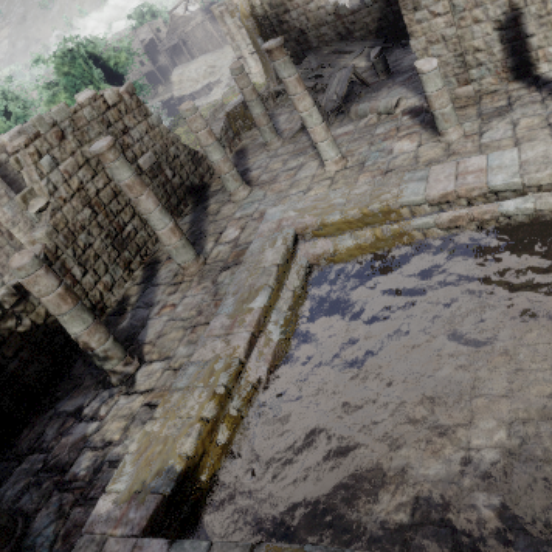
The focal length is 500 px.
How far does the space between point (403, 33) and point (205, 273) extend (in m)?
16.7

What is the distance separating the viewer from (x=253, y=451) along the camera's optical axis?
336 inches

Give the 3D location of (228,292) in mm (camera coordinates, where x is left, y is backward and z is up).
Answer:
(1009, -11555, -305)

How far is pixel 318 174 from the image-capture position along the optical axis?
14.7 m

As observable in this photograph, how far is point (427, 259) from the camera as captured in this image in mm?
9727

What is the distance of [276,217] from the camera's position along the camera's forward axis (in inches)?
514

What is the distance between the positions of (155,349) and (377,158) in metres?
7.62

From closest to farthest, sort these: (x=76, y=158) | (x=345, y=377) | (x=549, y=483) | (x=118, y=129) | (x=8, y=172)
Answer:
(x=549, y=483)
(x=345, y=377)
(x=76, y=158)
(x=118, y=129)
(x=8, y=172)

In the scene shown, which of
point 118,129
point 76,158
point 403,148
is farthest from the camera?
point 118,129

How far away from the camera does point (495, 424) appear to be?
653cm

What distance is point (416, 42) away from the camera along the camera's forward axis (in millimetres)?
13392

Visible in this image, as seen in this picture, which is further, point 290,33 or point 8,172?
point 8,172

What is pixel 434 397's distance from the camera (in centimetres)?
733

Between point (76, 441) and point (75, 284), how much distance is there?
457cm

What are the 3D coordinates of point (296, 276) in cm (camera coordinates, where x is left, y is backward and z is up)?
(-54, -1168, 4)

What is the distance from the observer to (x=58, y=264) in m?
13.5

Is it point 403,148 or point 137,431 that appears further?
point 403,148

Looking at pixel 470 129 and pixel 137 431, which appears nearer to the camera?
pixel 137 431

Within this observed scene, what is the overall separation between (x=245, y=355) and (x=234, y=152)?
1252 centimetres

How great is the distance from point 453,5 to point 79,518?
14460mm

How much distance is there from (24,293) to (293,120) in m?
12.3

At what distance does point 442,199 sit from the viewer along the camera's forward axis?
1029 centimetres

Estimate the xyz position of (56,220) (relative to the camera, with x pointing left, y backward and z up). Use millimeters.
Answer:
(5613, -13683, 1526)
